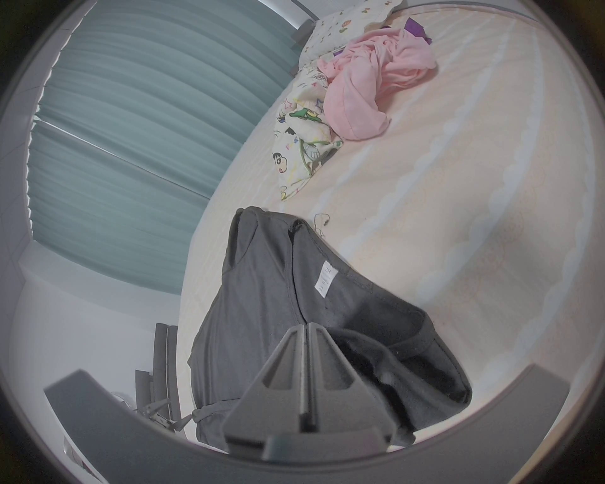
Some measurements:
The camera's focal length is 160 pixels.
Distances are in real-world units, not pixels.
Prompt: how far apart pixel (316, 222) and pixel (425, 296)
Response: around 0.141 m

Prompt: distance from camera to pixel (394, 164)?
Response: around 0.149 m

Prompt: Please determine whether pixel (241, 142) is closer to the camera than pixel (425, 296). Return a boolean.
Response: false

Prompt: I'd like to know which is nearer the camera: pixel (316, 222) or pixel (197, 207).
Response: pixel (316, 222)

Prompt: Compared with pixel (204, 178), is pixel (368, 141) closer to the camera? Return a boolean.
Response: true

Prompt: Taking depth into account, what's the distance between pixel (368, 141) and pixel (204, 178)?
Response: around 1.642 m

